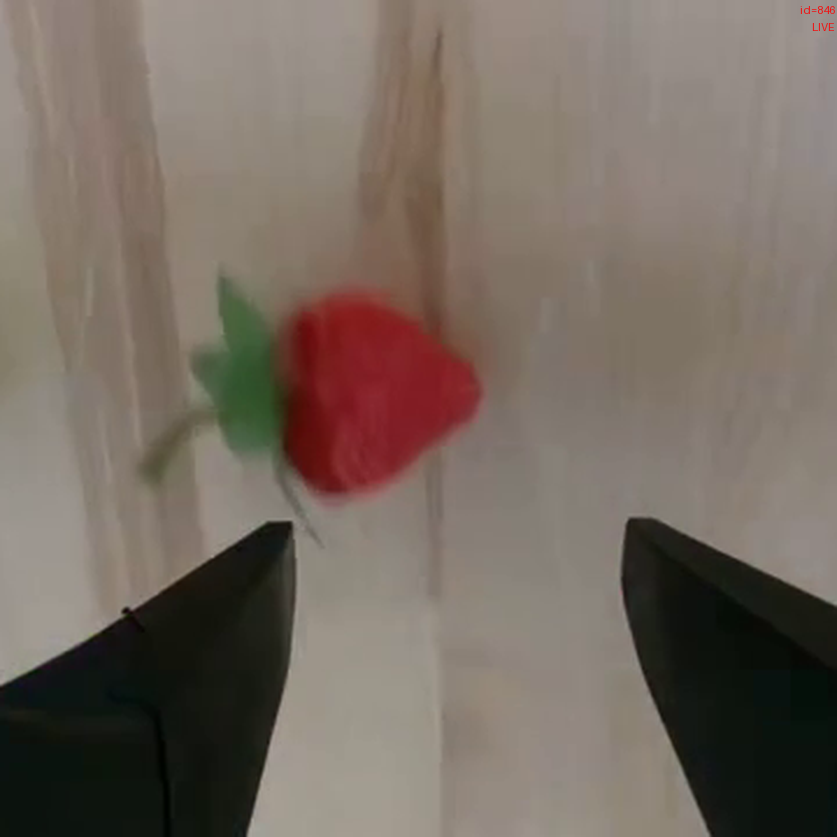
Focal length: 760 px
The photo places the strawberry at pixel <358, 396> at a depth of 11.2 centimeters.
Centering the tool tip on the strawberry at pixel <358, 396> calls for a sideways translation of 1.4 centimeters to the left.
